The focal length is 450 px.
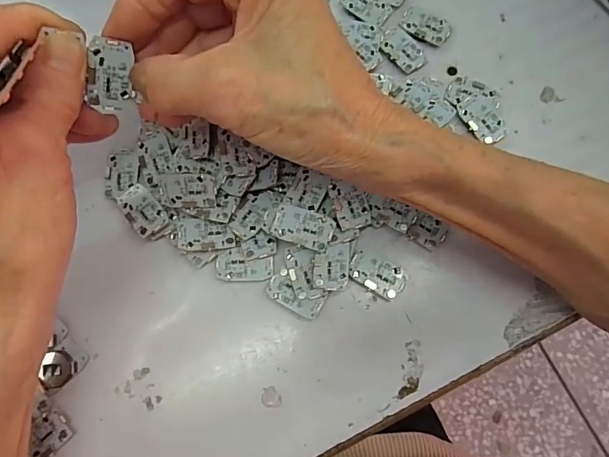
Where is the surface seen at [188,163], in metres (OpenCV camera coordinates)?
(-0.060, -0.034, 0.231)

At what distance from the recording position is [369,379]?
8.91 inches

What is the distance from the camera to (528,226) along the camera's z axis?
0.596 feet

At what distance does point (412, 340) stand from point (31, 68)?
0.205 meters

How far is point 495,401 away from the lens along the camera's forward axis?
3.204ft

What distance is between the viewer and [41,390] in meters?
0.220

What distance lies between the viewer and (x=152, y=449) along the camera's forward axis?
0.721ft

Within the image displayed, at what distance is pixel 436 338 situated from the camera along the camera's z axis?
0.752 feet

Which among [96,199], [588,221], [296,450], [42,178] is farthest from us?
[96,199]

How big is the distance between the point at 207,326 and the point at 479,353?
5.52 inches

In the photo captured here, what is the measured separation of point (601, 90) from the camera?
257 mm

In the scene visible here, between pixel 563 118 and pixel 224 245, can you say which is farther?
pixel 563 118

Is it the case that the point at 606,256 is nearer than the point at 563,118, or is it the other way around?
the point at 606,256

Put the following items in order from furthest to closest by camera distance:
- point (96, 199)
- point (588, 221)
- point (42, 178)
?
point (96, 199) → point (588, 221) → point (42, 178)

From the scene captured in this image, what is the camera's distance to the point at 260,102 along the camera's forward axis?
6.22 inches

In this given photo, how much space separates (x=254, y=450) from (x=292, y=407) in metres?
0.027

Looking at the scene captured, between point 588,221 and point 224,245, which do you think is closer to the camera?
point 588,221

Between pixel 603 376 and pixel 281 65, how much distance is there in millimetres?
1153

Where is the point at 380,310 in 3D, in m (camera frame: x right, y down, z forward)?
(0.039, 0.043, 0.232)

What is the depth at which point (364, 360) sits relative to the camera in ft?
0.750

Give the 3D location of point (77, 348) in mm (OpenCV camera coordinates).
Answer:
(-116, 61, 228)

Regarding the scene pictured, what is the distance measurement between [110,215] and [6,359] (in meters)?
0.102

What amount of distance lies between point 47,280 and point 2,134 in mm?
51
